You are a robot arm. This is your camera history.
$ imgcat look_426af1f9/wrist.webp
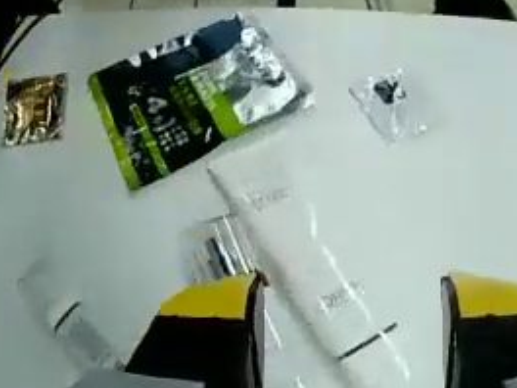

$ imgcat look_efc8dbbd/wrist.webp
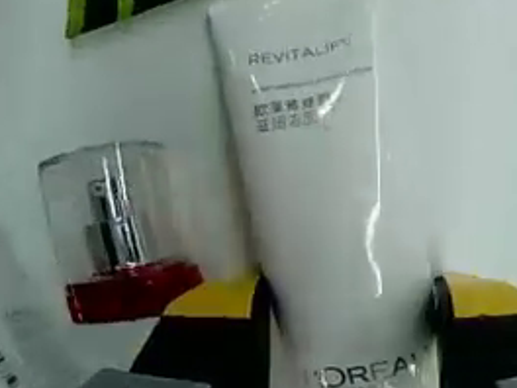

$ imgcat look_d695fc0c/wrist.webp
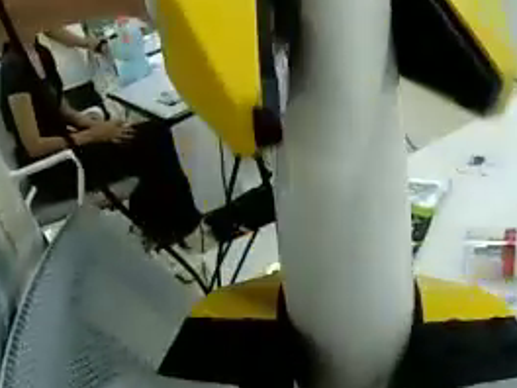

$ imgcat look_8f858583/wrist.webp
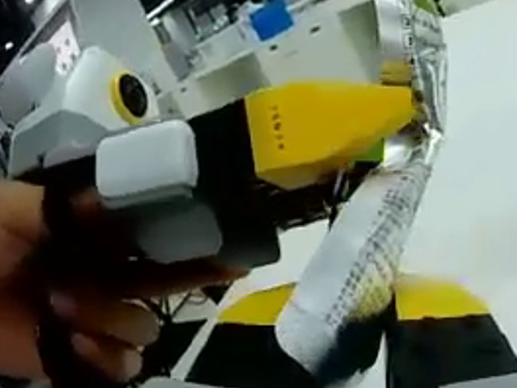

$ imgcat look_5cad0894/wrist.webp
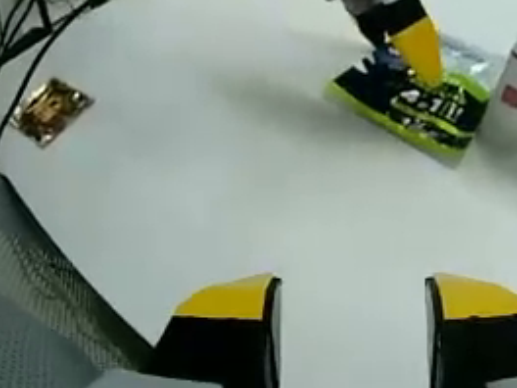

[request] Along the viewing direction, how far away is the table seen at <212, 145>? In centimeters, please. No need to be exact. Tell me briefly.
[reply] It's about 29 cm away.
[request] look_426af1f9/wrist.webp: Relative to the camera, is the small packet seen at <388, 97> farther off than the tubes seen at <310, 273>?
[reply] yes
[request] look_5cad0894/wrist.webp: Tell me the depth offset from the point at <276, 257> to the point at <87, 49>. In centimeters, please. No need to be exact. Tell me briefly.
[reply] Roughly 12 cm.
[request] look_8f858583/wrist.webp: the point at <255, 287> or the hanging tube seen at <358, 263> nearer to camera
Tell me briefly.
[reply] The hanging tube seen at <358, 263> sits closer.
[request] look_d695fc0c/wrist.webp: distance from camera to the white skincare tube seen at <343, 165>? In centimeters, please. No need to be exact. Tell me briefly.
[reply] Close to 8 cm.
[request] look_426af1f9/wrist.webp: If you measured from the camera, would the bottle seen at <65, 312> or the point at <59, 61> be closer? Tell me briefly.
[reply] The bottle seen at <65, 312> is in front.
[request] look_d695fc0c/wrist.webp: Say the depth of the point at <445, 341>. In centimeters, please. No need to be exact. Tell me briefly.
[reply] 7 cm, roughly.
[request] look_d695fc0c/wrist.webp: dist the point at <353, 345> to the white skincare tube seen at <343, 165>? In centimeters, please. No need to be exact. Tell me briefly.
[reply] roughly 4 cm
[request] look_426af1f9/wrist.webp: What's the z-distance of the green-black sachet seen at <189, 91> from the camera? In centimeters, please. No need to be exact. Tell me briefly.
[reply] I'd estimate 32 cm.
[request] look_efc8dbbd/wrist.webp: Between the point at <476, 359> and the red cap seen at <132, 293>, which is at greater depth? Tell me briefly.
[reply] Probably the red cap seen at <132, 293>.
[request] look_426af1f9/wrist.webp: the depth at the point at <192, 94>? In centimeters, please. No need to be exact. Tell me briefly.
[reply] 32 cm.
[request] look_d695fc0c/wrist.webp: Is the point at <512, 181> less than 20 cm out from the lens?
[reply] no
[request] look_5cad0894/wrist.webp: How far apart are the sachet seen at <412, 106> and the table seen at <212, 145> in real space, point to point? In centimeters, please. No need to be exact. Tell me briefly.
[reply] About 15 cm, straight-line.
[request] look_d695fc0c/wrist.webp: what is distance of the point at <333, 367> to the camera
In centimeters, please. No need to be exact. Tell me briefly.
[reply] I'd estimate 9 cm.
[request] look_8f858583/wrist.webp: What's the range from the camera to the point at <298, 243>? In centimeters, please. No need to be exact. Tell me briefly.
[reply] It's about 52 cm away.
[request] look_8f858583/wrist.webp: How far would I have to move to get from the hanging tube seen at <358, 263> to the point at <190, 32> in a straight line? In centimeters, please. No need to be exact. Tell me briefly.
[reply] ~569 cm
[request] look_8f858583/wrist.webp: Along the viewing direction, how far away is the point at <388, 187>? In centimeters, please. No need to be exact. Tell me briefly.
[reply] Somewhere near 11 cm.
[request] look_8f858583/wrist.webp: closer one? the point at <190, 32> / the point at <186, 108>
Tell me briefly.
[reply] The point at <186, 108>, I think.
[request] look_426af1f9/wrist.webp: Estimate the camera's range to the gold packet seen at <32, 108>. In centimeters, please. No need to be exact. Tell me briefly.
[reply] About 31 cm.
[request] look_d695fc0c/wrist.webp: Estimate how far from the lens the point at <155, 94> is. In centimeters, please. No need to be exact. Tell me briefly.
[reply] 54 cm or so.
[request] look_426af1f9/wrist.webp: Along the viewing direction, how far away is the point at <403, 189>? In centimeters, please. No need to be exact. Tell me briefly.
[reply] Its depth is about 29 cm.
